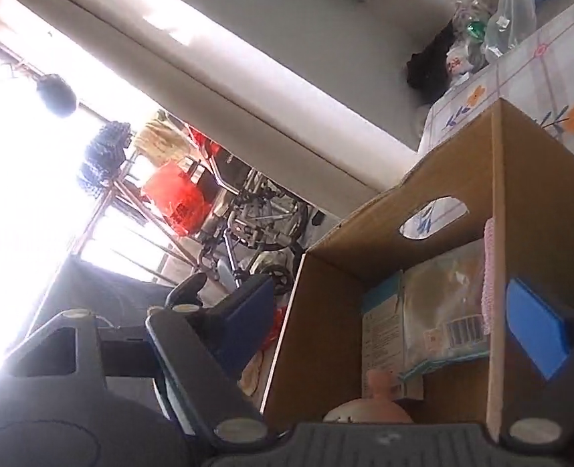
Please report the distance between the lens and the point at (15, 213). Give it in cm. 266.4
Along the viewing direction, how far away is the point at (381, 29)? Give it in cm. 192.0
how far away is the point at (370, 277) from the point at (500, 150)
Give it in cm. 26.9
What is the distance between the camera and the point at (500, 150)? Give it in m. 0.285
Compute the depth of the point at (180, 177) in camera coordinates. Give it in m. 2.439
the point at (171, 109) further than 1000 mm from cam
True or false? true
